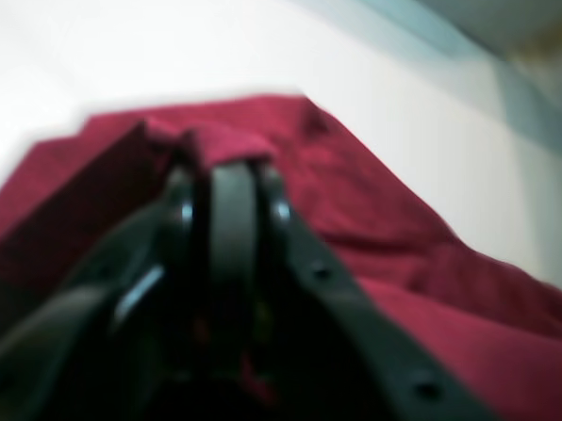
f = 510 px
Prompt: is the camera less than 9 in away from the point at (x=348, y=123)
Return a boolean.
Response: False

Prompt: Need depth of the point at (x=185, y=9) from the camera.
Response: Its depth is about 414 mm.

